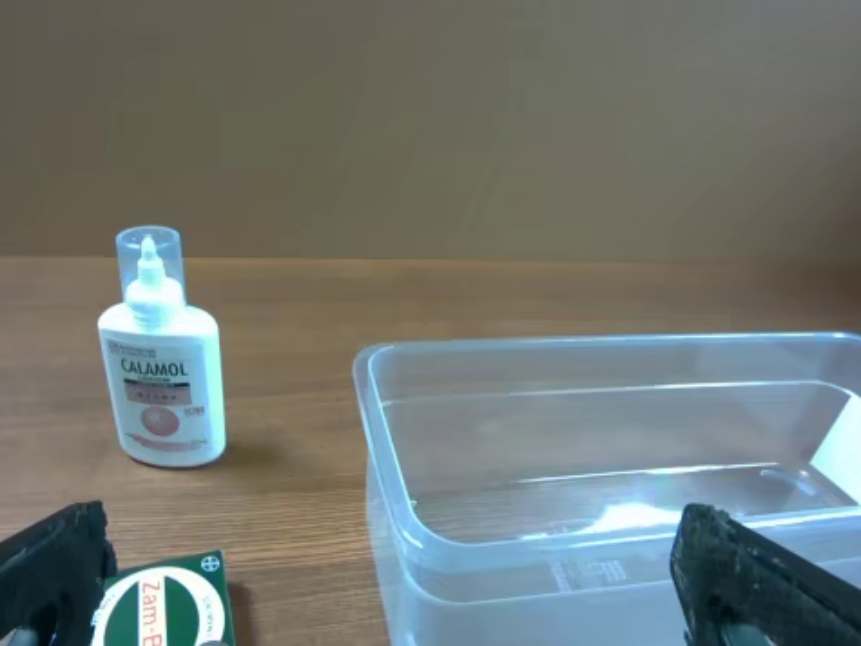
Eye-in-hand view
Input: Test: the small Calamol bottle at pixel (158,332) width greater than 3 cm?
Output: yes
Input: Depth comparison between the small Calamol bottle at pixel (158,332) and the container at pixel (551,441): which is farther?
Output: container
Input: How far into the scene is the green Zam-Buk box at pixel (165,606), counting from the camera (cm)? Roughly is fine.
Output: 24
